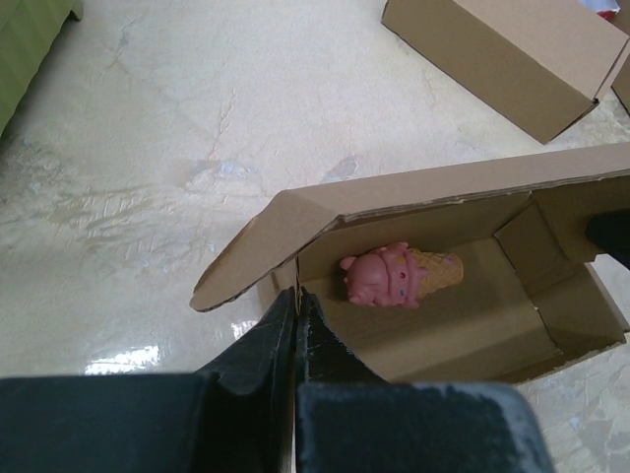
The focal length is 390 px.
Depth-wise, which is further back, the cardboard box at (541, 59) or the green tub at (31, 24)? the cardboard box
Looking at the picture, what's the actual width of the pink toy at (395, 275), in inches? about 1.4 in
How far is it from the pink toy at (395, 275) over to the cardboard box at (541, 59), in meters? about 0.210 m
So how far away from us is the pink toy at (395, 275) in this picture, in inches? about 8.3 in
